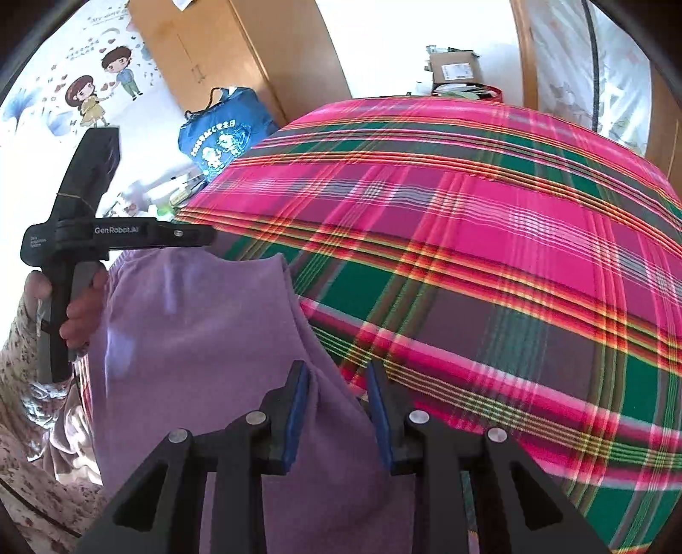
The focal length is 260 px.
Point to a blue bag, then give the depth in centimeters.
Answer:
(222, 132), 60.8 centimeters

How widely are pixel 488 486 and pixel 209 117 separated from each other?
2.916 feet

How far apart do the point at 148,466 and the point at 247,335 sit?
10.8cm

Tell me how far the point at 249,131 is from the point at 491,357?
82.7 cm

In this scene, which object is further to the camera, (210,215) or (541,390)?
(210,215)

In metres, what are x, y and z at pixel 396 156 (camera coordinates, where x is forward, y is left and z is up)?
(0.250, -0.064, 0.157)

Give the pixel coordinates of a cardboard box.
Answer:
[454,68]

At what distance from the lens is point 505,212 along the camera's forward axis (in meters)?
0.164

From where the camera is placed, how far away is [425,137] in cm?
26.3

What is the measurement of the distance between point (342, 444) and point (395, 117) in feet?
1.380

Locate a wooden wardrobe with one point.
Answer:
(239, 51)

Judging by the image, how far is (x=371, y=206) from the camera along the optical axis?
0.210m

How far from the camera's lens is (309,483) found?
0.100 meters

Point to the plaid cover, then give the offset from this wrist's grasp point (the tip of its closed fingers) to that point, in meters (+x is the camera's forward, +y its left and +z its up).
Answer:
(490, 239), offset (0.026, -0.104, 0.079)

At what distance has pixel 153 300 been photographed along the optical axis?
0.690 ft

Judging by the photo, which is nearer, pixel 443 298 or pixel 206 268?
pixel 443 298

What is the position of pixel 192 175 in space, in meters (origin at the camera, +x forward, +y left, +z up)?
(1.168, 0.796, 0.691)

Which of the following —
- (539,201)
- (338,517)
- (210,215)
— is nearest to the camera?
(338,517)

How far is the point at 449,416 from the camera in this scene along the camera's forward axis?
107 mm

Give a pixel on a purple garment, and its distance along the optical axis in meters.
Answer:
[192,333], 0.170 meters

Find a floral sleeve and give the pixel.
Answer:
[26,426]

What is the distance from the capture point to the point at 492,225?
0.528 ft

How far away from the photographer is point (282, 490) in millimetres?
99
